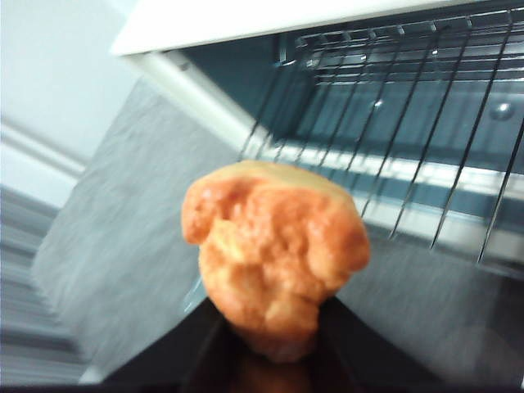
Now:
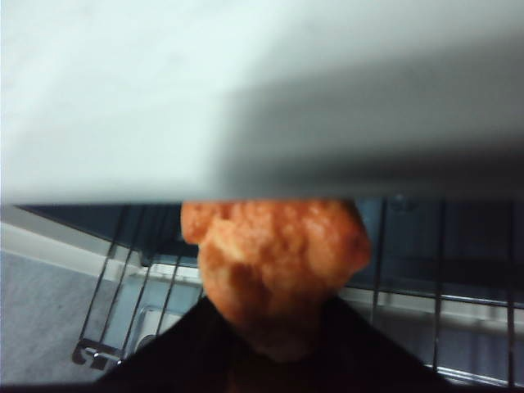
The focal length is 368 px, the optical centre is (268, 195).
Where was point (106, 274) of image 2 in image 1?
[245, 148]
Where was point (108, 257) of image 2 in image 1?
[251, 133]
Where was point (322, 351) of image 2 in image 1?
on the gripper
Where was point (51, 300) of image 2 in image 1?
[186, 175]
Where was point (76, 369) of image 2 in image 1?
hidden
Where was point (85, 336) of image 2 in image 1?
hidden
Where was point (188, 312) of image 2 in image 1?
on the gripper
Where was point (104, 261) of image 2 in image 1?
[247, 136]
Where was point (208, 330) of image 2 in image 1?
on the gripper
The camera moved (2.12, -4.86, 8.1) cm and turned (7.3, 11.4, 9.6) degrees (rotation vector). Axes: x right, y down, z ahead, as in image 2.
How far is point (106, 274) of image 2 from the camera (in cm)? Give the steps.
Match in image 1: (245, 148)
Lens distortion: small
Corrected for the turn = (245, 148) rotated by (-7.3, -11.4, -9.6) degrees = (166, 205)
Shift in y = 205 - 274 = -69 px
Pixels from centre = 205 - 195 = 10 px
Depth = (focal length * move down - pixels from centre * move ahead) / shift = (368 * (-4.86) - 10 * 8.1) / (-69) = (-1788.48 - 81) / (-69) = -1869.48 / (-69) = 27.1 cm
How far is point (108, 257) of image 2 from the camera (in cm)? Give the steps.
Match in image 1: (251, 133)
Lens distortion: small
Corrected for the turn = (251, 133) rotated by (-7.3, -11.4, -9.6) degrees = (170, 189)
Shift in y = 189 - 257 = -68 px
Pixels from centre = 189 - 195 = -6 px
Depth = (focal length * move down - pixels from centre * move ahead) / shift = (368 * (-4.86) - (-6) * 8.1) / (-68) = (-1788.48 - (-48.6)) / (-68) = -1739.88 / (-68) = 25.6 cm
